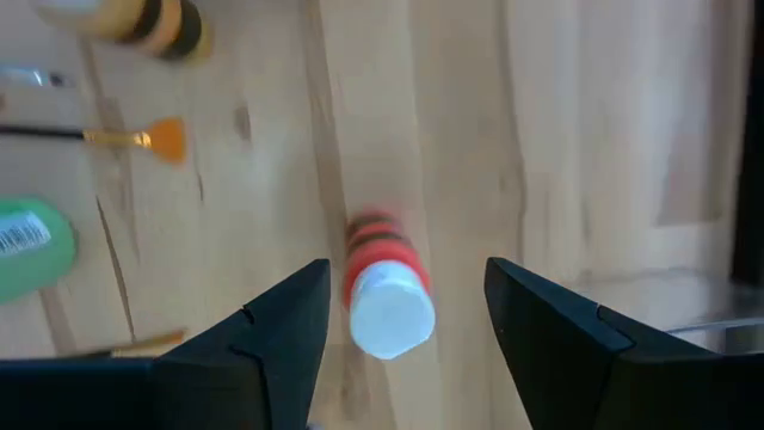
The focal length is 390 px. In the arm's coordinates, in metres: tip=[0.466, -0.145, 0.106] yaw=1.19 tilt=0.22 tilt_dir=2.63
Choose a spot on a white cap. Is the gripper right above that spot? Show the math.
White cap: at (384, 284)
Spot straight below the gripper: (408, 252)
Gap right in the picture ~ -0.009 m
Gap up in the picture ~ -0.005 m
Picture right, in the arm's axes = (cos(yaw), sin(yaw)) = (cos(1.19), sin(1.19)) = (0.372, 0.928)
Picture up, in the arm's axes = (-sin(yaw), cos(yaw)) = (-0.928, 0.372)
Move = gap right * picture right + gap up * picture up = -0.009 * (0.372, 0.928) + (-0.005) * (-0.928, 0.372) = (0.001, -0.010) m
Target = tip + move = (0.466, -0.145) + (0.001, -0.010) = (0.467, -0.155) m
Distance to move = sqrt(0.001**2 + (-0.010)**2) = 0.010 m
Lined up (within 0.02 m)? 0.010 < 0.02, so yes
